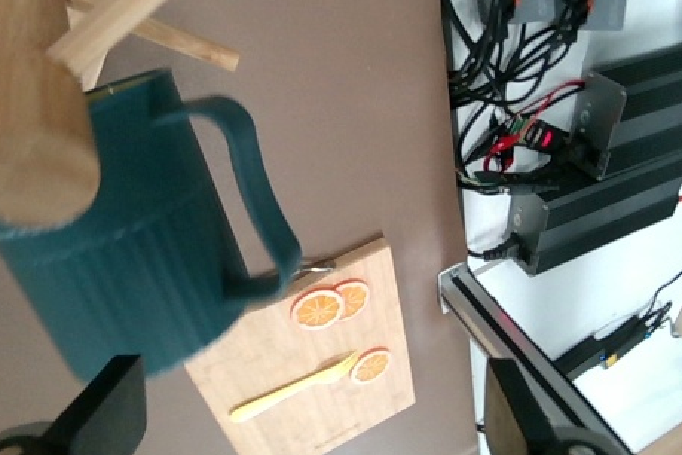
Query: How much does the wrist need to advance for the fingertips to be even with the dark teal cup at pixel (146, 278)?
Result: 3.1 centimeters
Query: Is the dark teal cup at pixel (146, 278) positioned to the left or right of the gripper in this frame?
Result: Left
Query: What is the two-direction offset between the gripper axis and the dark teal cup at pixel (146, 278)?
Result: Left by 5.8 centimeters / up by 2.4 centimeters
